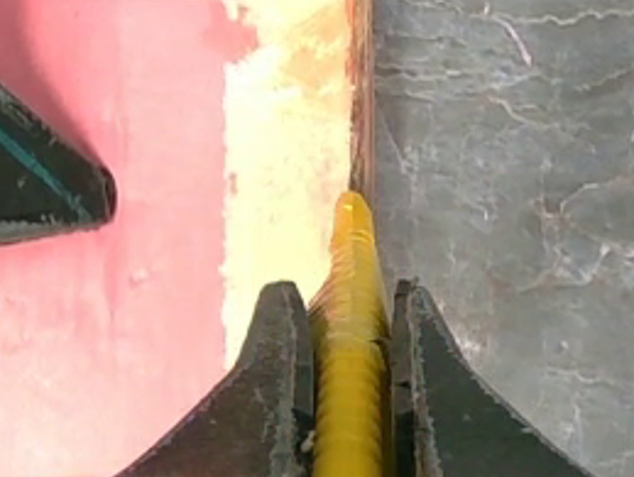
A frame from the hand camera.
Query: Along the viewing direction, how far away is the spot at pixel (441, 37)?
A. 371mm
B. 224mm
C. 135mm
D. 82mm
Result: B. 224mm
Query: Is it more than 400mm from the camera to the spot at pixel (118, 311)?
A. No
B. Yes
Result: A. No
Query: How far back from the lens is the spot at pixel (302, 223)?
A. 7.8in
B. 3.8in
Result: A. 7.8in
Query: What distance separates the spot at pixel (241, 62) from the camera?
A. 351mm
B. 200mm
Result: B. 200mm
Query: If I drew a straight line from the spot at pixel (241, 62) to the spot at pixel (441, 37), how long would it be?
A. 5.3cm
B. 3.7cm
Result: A. 5.3cm
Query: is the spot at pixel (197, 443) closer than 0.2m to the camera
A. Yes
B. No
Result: A. Yes
